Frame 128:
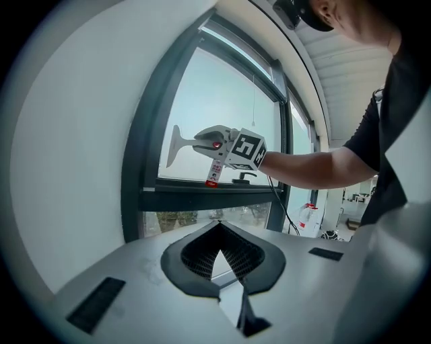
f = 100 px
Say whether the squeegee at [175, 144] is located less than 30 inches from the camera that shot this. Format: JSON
{"value": true}
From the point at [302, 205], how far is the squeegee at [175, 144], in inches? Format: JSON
{"value_in": 77.5}
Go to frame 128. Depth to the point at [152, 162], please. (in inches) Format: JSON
{"value_in": 10.2}
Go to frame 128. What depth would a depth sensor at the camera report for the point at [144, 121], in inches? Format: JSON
{"value_in": 8.5}
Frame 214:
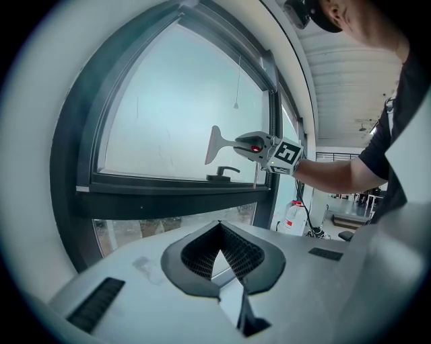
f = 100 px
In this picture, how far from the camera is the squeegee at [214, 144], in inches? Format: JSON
{"value_in": 13.5}
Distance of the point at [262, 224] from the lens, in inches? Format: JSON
{"value_in": 26.7}
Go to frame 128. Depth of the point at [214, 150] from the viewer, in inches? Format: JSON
{"value_in": 11.0}
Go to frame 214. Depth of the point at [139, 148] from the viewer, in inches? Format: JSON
{"value_in": 10.0}
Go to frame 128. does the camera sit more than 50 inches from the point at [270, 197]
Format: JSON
{"value": false}
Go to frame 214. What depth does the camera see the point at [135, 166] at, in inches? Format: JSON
{"value_in": 9.8}
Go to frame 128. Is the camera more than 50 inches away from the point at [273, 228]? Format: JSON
{"value": false}
